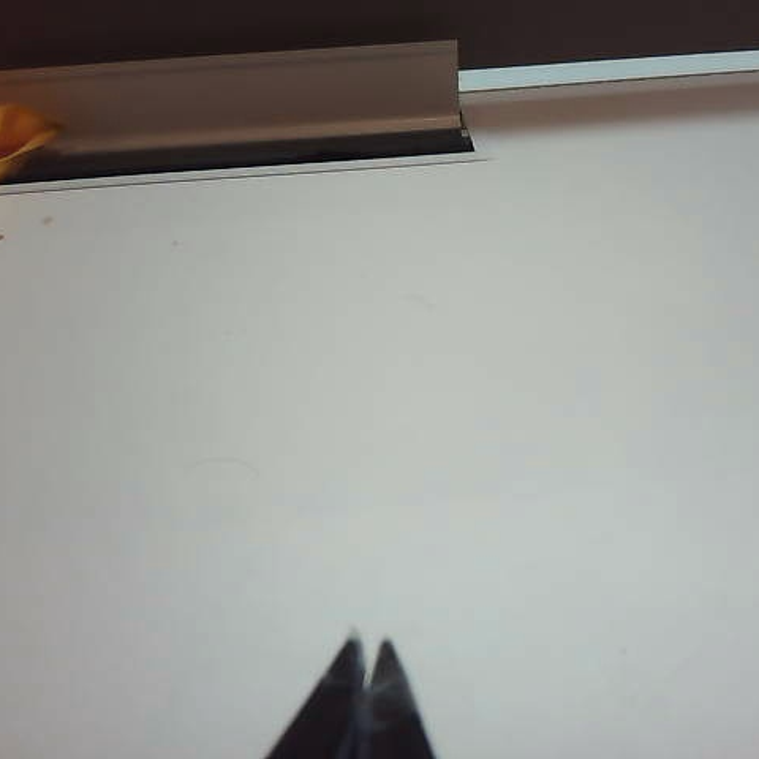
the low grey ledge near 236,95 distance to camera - 22.6 inches
